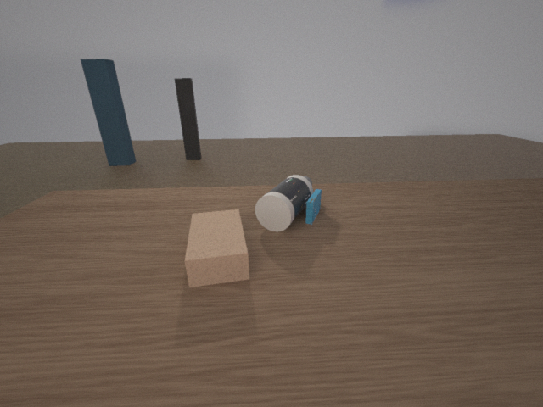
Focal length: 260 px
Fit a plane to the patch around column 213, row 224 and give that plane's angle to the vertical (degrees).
90
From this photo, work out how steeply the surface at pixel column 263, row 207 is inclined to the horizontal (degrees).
90
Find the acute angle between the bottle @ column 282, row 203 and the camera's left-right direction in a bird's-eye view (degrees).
64
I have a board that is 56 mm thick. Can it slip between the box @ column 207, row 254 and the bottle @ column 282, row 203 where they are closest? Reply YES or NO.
NO
